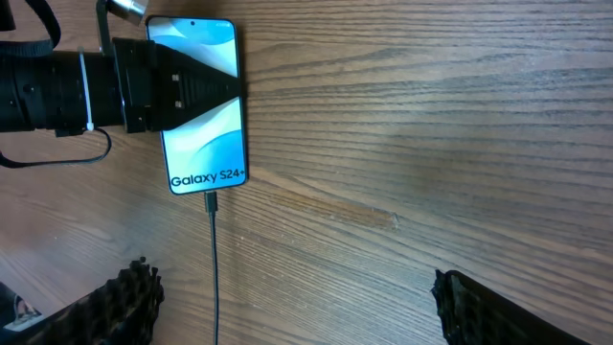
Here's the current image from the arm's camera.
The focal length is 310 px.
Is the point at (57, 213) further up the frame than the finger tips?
yes
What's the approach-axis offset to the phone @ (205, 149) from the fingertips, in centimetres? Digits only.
20.5
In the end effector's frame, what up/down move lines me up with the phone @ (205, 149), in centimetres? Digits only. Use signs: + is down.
3.3
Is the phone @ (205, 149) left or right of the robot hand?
left
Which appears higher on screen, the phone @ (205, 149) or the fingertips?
the phone @ (205, 149)
